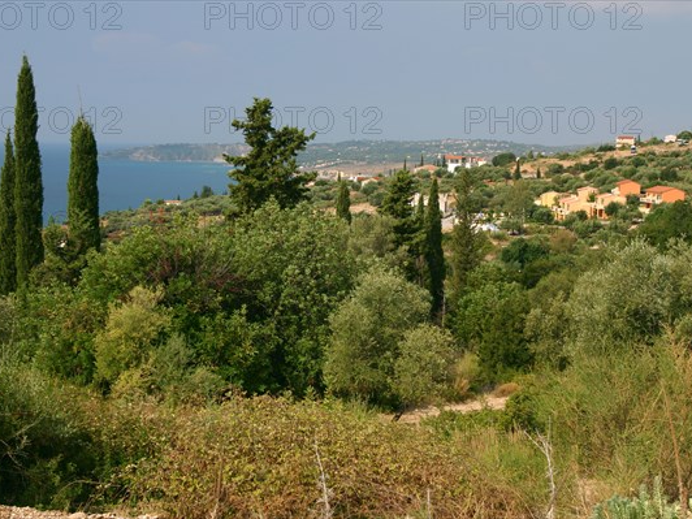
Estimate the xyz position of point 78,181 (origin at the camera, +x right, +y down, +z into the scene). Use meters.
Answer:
(-8.21, -2.40, 21.41)

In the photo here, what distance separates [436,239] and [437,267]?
1.30 m

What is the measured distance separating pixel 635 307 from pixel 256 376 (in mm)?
8228

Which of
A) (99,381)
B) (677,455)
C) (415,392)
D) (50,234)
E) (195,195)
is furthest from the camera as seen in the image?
(195,195)

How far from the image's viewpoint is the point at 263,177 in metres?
23.7

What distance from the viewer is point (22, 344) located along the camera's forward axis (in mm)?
13701

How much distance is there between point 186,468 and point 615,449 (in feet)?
16.8

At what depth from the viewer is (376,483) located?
23.7 ft

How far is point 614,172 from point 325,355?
6660 cm

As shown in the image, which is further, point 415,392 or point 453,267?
point 453,267

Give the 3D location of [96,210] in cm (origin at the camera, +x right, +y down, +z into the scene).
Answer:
(-769, -153, 2155)

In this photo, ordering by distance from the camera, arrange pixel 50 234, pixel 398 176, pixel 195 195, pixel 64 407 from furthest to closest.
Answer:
pixel 195 195 > pixel 398 176 > pixel 50 234 > pixel 64 407

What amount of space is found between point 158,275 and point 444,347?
21.7 feet

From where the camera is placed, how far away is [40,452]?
812 centimetres

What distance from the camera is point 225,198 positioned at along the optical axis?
221 ft

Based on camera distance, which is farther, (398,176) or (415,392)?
(398,176)

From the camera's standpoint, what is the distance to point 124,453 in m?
8.49

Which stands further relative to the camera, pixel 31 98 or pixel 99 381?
pixel 31 98

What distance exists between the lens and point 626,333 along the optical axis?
1528 cm

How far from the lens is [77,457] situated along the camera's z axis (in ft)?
27.1

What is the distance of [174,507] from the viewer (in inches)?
280

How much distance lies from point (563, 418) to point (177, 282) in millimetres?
7696

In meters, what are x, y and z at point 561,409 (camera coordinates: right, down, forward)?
(3.07, 2.14, 10.10)
